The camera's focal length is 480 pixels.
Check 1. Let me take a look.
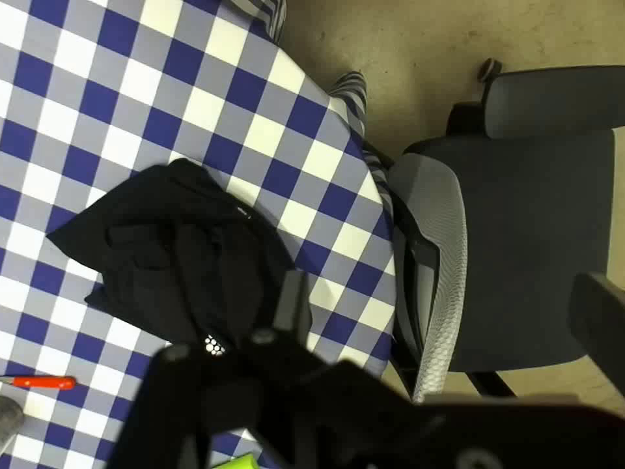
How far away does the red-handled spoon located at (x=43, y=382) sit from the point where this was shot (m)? Maybe 0.747 m.
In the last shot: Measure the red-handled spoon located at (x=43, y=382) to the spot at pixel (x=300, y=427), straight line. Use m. Around 0.782 m.
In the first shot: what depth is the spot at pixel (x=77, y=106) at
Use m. Depth: 0.616 m.
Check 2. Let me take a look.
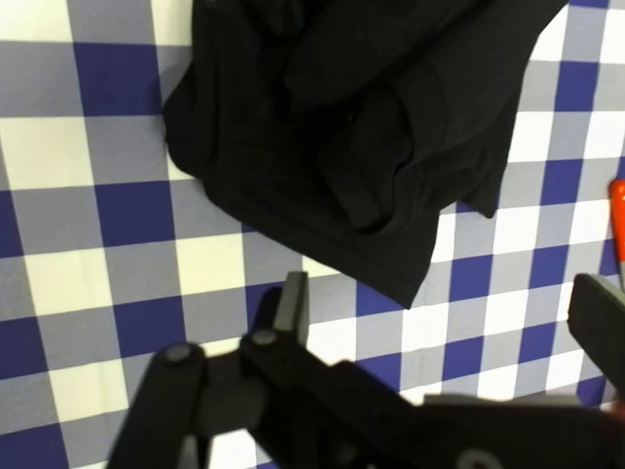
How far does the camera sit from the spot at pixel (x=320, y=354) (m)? Depth: 0.387 m.
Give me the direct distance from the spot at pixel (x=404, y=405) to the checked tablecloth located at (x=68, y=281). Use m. They're about 0.278 m apart.
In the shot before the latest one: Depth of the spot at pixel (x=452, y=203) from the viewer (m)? Around 0.570 m.
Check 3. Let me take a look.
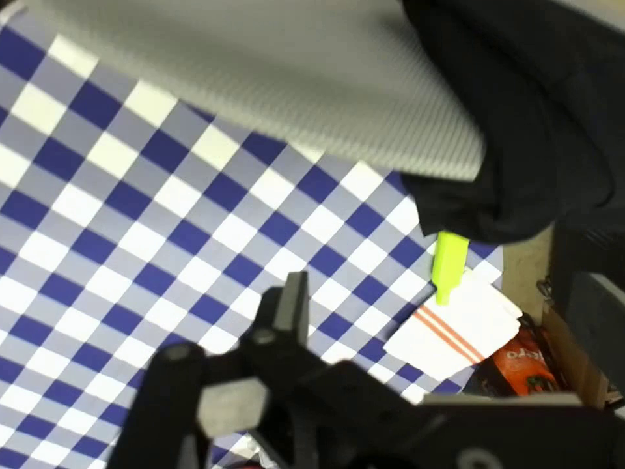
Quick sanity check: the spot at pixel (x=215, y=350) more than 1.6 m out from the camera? no
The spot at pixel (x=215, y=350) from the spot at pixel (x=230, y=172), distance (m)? Straight line: 0.285 m.
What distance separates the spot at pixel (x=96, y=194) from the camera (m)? About 0.592 m.
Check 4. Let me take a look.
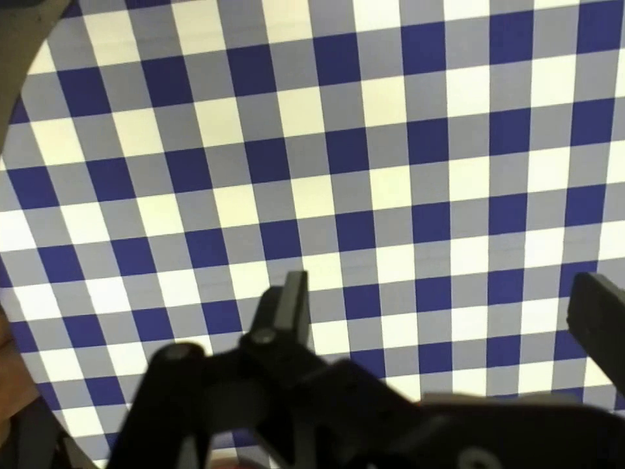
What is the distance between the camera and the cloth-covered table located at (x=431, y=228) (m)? That's 0.509 m.
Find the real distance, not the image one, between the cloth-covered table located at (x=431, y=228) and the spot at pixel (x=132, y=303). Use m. About 0.349 m.
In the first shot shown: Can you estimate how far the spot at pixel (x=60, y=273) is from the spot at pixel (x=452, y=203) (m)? ~0.540 m
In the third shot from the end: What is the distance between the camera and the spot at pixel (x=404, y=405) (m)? 0.086 m.
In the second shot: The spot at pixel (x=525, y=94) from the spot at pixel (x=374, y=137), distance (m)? Around 0.185 m, point to point.
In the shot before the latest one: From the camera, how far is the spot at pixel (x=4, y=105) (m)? Its depth is about 0.532 m.
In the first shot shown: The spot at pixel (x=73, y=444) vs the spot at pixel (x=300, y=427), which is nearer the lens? The nearer one is the spot at pixel (x=300, y=427).
